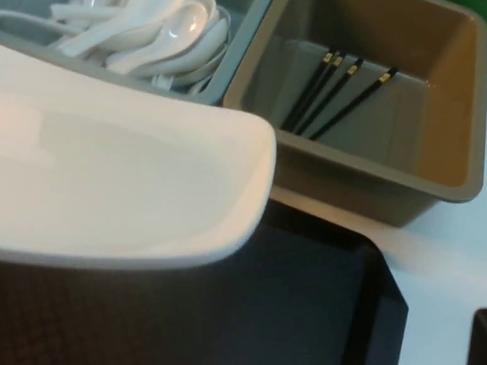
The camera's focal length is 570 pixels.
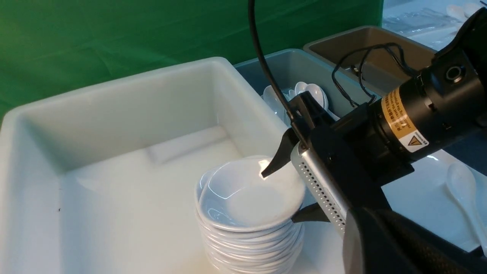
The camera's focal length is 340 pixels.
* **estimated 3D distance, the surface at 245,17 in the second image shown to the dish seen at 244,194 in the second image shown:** 0.440 m
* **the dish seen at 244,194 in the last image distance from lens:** 0.439 m
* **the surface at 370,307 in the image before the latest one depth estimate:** 0.461 m
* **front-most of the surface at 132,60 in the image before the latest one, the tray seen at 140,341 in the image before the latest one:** The tray seen at 140,341 in the image before the latest one
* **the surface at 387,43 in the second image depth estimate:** 0.858 m
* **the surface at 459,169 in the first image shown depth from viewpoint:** 0.497 m
